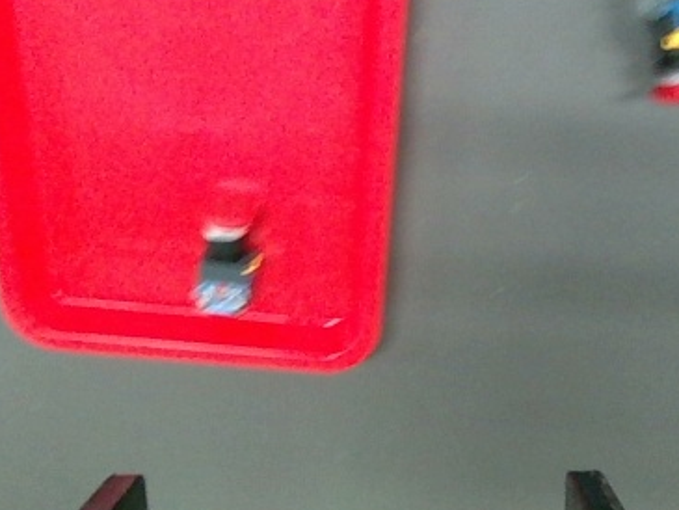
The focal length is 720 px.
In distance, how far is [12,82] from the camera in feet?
1.548

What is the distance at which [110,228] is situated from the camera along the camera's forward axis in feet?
1.695

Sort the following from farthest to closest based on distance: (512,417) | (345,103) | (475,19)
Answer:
(512,417), (345,103), (475,19)

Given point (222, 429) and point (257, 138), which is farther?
point (222, 429)

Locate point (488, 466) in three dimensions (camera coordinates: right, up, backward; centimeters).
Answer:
(12.0, -16.9, -57.0)

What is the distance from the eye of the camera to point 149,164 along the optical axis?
49.4 cm

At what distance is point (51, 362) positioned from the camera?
571 millimetres

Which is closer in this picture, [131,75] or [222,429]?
[131,75]

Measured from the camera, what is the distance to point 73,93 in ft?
1.574

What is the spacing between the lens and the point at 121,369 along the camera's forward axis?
568 mm

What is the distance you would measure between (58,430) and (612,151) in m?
0.474

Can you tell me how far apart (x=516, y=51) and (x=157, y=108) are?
0.232 m

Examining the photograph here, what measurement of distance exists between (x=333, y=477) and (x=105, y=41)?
1.207 feet

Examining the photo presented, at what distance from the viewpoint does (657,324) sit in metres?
0.504

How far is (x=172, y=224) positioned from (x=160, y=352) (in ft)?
0.303

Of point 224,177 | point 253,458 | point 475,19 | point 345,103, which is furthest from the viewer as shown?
point 253,458

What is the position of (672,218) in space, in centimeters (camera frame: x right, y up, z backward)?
(22.6, 2.5, -47.0)

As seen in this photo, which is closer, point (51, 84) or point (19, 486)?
point (51, 84)

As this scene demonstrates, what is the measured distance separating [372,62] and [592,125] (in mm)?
147

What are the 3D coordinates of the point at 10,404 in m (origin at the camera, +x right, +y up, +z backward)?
(-0.258, -0.118, -0.592)

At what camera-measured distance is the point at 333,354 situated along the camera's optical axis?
513 mm

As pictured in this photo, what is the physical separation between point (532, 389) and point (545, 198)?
6.07 inches

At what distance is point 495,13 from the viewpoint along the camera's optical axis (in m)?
0.430
